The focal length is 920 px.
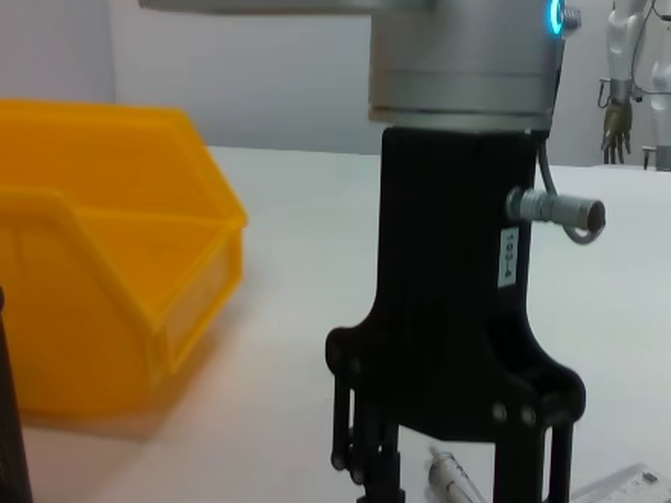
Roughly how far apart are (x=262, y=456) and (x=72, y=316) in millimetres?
105

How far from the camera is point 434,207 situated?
244 millimetres

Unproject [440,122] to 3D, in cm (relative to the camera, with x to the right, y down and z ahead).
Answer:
(2.7, -3.3, 23.6)

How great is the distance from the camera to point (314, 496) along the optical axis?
0.39m

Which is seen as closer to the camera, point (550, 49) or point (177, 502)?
point (550, 49)

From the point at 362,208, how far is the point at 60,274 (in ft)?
1.11

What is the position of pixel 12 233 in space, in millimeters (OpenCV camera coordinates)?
(-137, -8, 402)

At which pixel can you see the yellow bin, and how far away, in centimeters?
(50, 254), 40.3 centimeters

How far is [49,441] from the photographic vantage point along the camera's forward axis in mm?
433

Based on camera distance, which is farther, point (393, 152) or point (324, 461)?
point (324, 461)

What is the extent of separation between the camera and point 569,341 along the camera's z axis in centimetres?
51.6

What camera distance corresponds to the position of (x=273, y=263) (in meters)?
0.62

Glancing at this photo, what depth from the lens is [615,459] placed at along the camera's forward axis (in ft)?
1.36

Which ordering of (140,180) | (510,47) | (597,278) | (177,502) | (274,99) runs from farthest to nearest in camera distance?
1. (274,99)
2. (597,278)
3. (140,180)
4. (177,502)
5. (510,47)

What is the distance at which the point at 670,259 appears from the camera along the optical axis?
2.035 ft

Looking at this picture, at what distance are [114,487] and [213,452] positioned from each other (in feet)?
0.15

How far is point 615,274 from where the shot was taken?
1.960 feet
